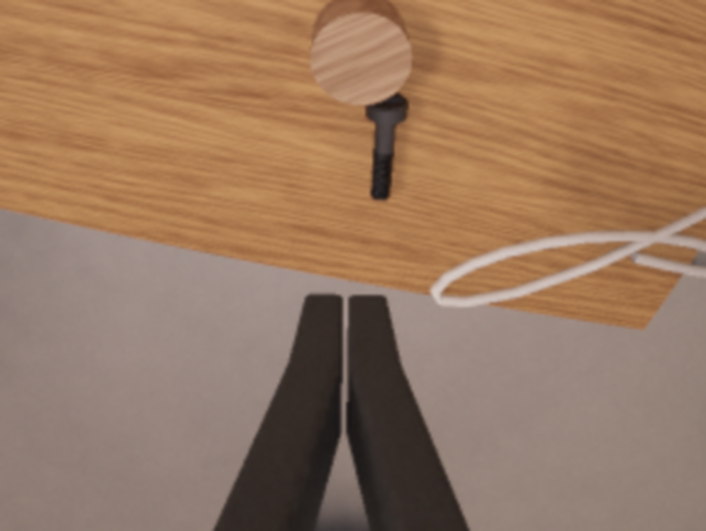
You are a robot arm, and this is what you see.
### Would you say the bolt @ (383, 144) or the cylinder @ (361, 49) is farther from the camera?
the bolt

### Would you say the spot at (551, 395) or the spot at (624, 276) is farther from the camera?
the spot at (551, 395)

### Would you say the spot at (230, 28) or the spot at (344, 171) is farther from the camera?
the spot at (344, 171)

### I'm wondering how far the cylinder @ (361, 49) is from the bolt @ (383, 144).
4.3 centimeters

### what depth is the spot at (342, 232) at
28.4 centimeters

### Estimate the true distance between the spot at (624, 276) and the spot at (344, 171).
14.2 centimeters

